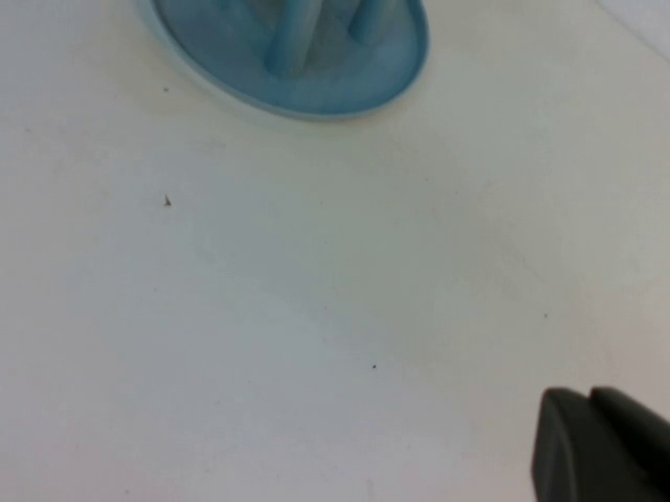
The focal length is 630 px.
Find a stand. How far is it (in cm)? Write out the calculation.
Location: (314, 84)
Edges: (181, 59), (425, 59)
Span in pixels = 425 - 181 = 244 px
True span: about 16.6 cm
Distance from the camera = focal length * true span / span in pixels = 630 * 16.6 / 244 = 42.9 cm
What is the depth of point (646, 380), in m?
0.39
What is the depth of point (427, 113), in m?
0.42
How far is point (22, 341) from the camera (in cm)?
28.7
